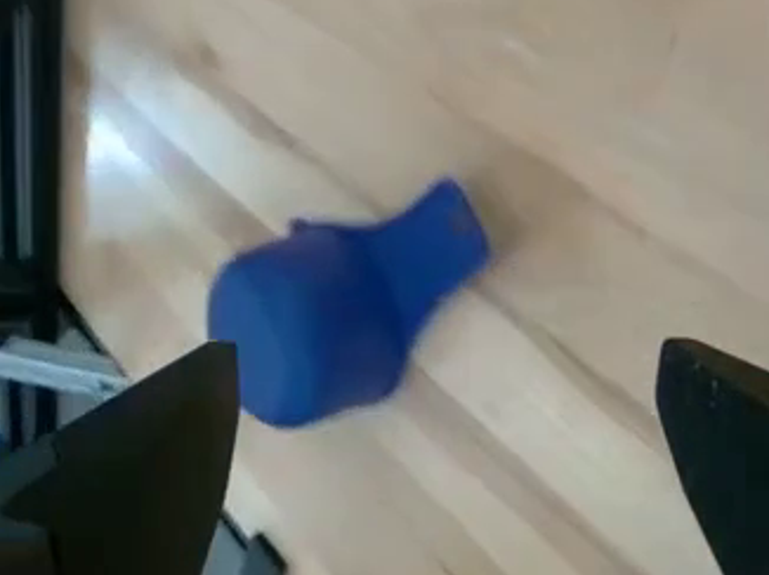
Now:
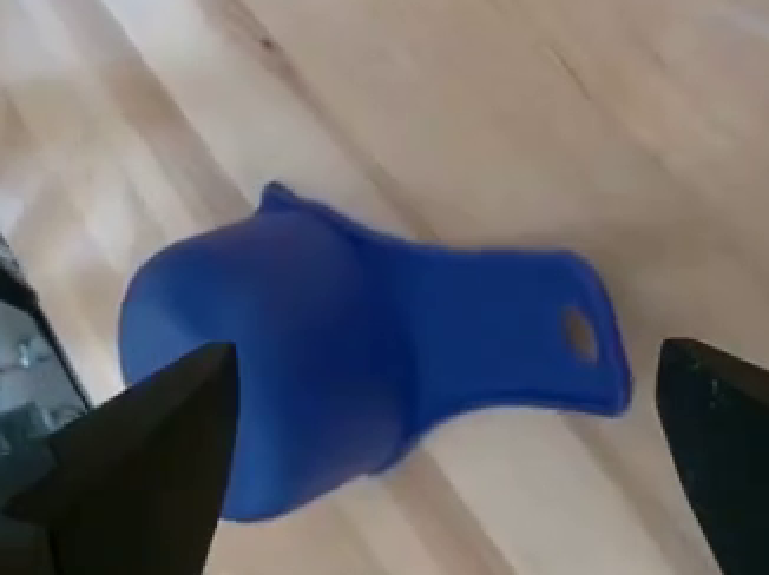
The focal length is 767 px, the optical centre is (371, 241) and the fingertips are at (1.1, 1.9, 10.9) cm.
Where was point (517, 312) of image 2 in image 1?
[434, 235]
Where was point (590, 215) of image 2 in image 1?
[458, 166]
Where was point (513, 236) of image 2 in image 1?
[420, 188]
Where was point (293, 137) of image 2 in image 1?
[308, 189]
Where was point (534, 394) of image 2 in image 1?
[450, 279]
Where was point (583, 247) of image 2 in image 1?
[457, 182]
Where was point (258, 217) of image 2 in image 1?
[288, 240]
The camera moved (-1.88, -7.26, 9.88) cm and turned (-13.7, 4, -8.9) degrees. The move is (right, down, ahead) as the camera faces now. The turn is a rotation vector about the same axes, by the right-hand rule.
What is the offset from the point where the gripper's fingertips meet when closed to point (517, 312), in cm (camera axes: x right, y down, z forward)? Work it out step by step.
In image 1: (434, 235)
Lens distortion: small
Corrected for the turn = (434, 235) rotated by (13.7, -4, 8.9) degrees = (396, 55)
Disparity in y = 55 − 312 = -257 px
Pixels from centre = 55 − 241 = -186 px
Depth = (focal length × move down − pixels from centre × move ahead) ÷ disparity = (767 × (-7.26) − (-186) × 9.88) ÷ (-257) = (-5568.42 − (-1837.68)) ÷ (-257) = -3730.74 ÷ (-257) = 14.5 cm
Right of the camera = (x − centre x) × depth ÷ focal length = (517 − 371) × 14.5 ÷ 767 = 2.8 cm
Down from the camera = (y − centre y) × depth ÷ focal length = (312 − 241) × 14.5 ÷ 767 = 1.3 cm
Offset = (right, down, depth) − fingertips = (2.8, 1.3, 14.5) − (1.1, 1.9, 10.9) = (1.7, -0.6, 3.6) cm
Between the fingers? no
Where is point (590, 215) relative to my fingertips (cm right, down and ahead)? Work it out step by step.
In image 1: (458, 166)
Lens distortion: small
Corrected for the turn = (458, 166) rotated by (13.7, -4, 8.9) degrees = (433, -14)
Disparity in y = -14 − 215 = -229 px
Pixels from centre = -14 − 241 = -255 px
Depth = (focal length × move down − pixels from centre × move ahead) ÷ disparity = (767 × (-7.26) − (-255) × 9.88) ÷ (-229) = (-5568.42 − (-2519.4)) ÷ (-229) = -3049.02 ÷ (-229) = 13.3 cm
Right of the camera = (x − centre x) × depth ÷ focal length = (590 − 371) × 13.3 ÷ 767 = 3.8 cm
Down from the camera = (y − centre y) × depth ÷ focal length = (215 − 241) × 13.3 ÷ 767 = -0.5 cm
Offset = (right, down, depth) − fingertips = (3.8, -0.5, 13.3) − (1.1, 1.9, 10.9) = (2.7, -2.4, 2.4) cm
Between the fingers? no
